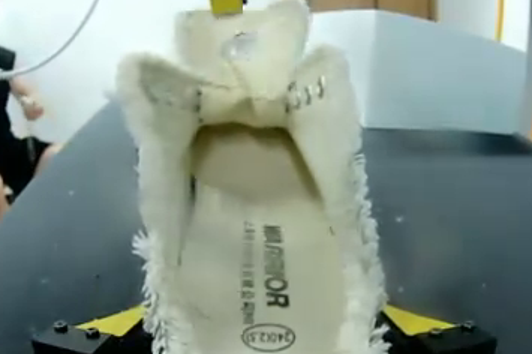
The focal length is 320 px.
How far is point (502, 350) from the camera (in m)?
0.103
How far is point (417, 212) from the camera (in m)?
0.205
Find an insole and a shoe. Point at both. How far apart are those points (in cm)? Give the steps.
Insole: at (261, 278), depth ≈ 11.9 cm
Shoe: at (258, 243), depth ≈ 13.2 cm
Difference across the image ≈ 1.2 cm
Depth difference = 13.2 − 11.9 = 1.3 cm
Straight-line distance = √(difference across the image² + depth difference²) = √(1.2² + 1.3²) = 1.8 cm
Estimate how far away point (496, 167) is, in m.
0.279
